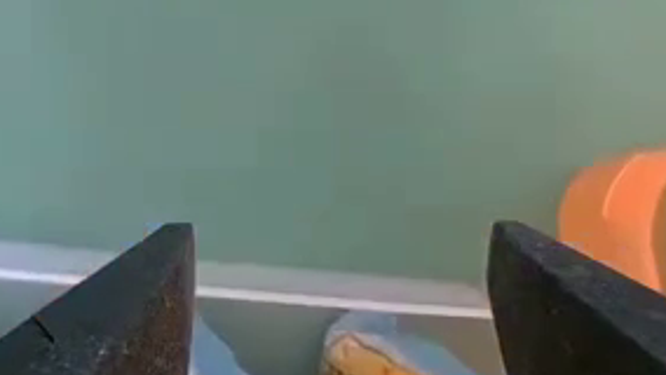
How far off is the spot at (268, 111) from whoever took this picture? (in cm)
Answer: about 22.0cm
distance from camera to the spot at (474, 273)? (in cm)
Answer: about 23.0cm
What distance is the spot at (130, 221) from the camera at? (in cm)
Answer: about 21.8cm
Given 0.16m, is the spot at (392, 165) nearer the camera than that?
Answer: no
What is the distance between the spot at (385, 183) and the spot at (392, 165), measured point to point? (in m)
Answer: about 0.006m
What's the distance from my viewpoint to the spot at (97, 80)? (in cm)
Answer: about 21.4cm
